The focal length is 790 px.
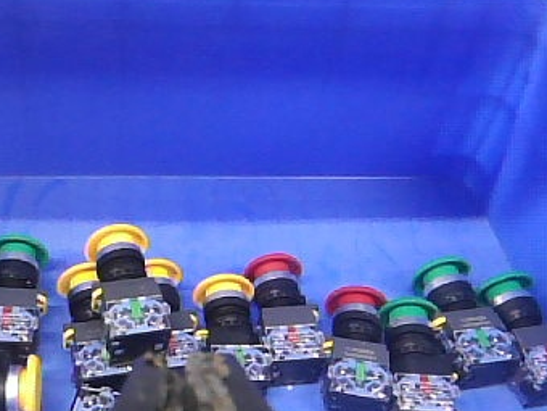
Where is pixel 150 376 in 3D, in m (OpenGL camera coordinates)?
(-0.016, -0.023, -0.103)

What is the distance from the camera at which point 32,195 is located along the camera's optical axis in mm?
543

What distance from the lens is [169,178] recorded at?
578 mm

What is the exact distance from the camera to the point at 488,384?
0.488 meters

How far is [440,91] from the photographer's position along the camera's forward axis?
564mm

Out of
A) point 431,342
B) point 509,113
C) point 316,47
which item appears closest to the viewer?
point 431,342

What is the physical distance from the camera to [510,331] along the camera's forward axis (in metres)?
0.497

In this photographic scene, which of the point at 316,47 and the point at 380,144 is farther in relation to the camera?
the point at 380,144

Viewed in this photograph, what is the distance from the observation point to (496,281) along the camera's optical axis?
51.5cm

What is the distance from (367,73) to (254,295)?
0.169m

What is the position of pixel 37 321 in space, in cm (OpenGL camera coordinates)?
(-13.6, -6.7, -44.4)

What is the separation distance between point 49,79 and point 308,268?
0.212 meters

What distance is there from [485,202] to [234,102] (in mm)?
202

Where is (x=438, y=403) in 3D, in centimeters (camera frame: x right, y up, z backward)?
(9.0, -10.9, -44.6)

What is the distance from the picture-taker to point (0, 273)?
0.455m

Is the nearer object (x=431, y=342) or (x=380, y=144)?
(x=431, y=342)

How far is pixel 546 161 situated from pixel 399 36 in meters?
0.122

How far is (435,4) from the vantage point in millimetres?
512

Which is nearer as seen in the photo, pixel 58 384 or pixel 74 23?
pixel 58 384

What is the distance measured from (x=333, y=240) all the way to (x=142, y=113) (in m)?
0.160

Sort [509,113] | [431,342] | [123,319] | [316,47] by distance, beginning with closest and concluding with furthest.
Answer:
[123,319]
[431,342]
[316,47]
[509,113]

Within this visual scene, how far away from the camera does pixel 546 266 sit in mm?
526

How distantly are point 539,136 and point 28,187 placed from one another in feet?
1.134
